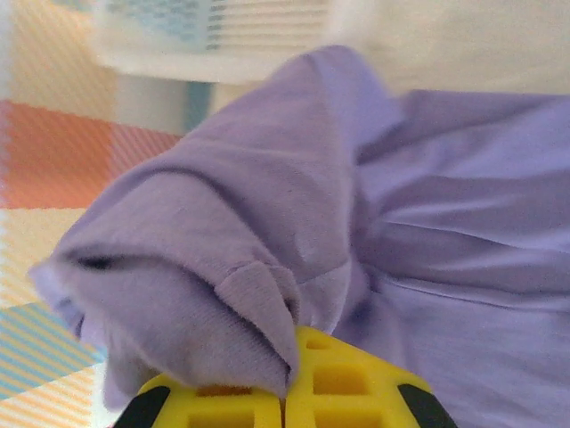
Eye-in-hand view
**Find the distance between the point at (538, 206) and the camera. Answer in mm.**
211 millimeters

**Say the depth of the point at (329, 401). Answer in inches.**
2.3 inches

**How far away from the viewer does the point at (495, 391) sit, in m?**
0.227 meters

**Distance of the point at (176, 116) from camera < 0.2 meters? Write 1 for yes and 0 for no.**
0

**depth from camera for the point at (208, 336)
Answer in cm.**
6.2 centimeters

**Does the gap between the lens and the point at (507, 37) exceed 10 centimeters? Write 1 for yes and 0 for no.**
1

